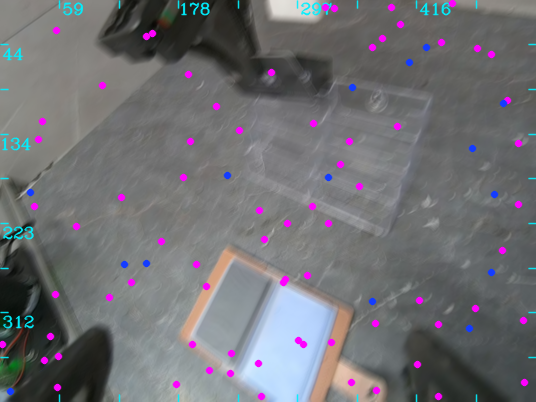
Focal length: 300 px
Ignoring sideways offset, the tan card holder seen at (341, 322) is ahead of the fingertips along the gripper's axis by 13.6 cm.
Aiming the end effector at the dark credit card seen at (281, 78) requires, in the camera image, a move up.
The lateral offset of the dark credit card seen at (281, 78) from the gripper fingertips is 2.0 cm to the right.
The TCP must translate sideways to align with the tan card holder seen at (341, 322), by 8.3 cm to the right.
